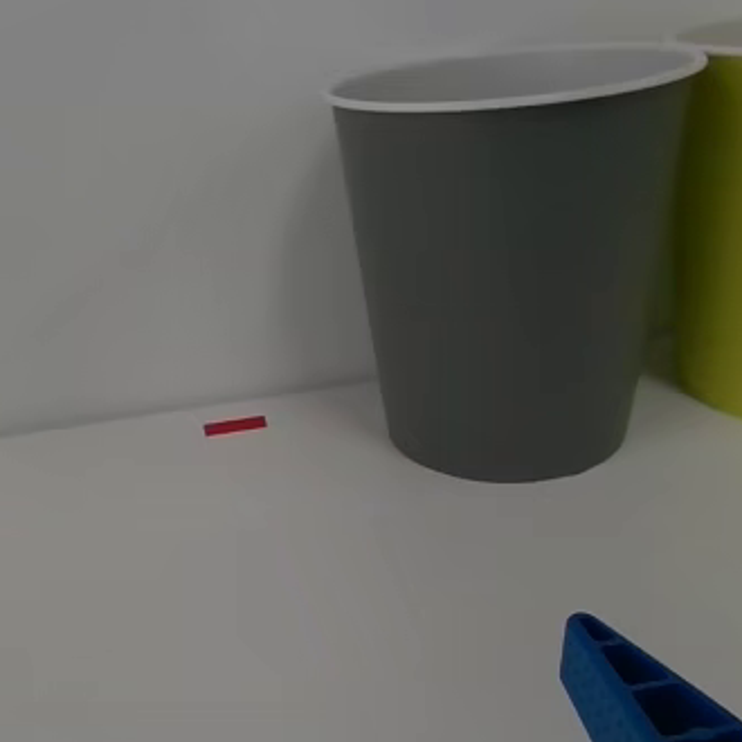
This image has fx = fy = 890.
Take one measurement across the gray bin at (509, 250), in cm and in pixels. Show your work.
Real span ≈ 28.1 cm
Edges: (513, 50), (571, 473)
Span in pixels = sqrt((571 - 513)^2 + (473 - 50)^2) = 427 px
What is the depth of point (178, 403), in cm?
68.2
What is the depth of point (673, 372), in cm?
62.7
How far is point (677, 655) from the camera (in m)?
0.389
